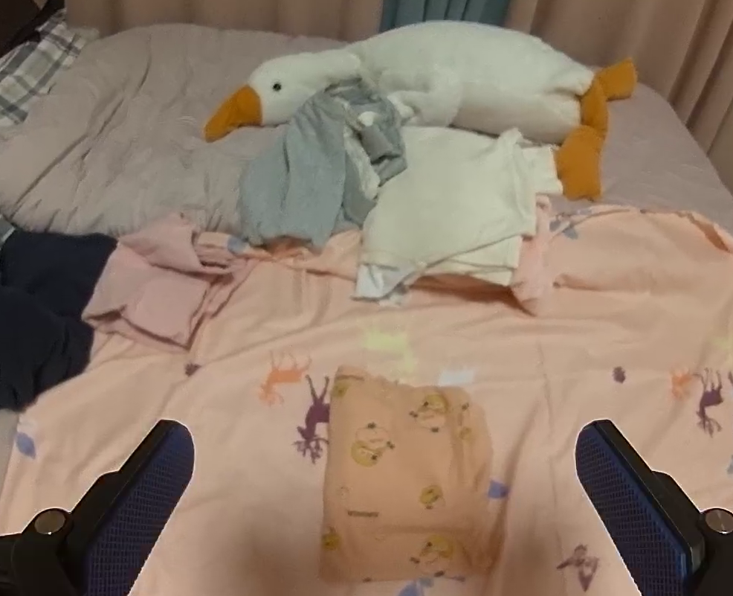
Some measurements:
- In this picture, how far from the camera is the pink sheet at x=599, y=318 (centimeters)?
- I'd estimate 64.3 cm.
- How far is it from the small peach garment at x=407, y=475 over to the white plush goose at x=450, y=88 (centimeters)?
- Around 62.7 cm.
- Camera distance of the grey garment at x=302, y=177 (centimeters)?
- It's roughly 70.5 cm from the lens.
- What is the direct line distance between the grey garment at x=302, y=177 and the pink sheet at x=599, y=318 (centimeters)?
- It's about 52.8 cm.
- The small peach garment at x=407, y=475 — depth (centimeters)?
- I'd say 46.9 cm.
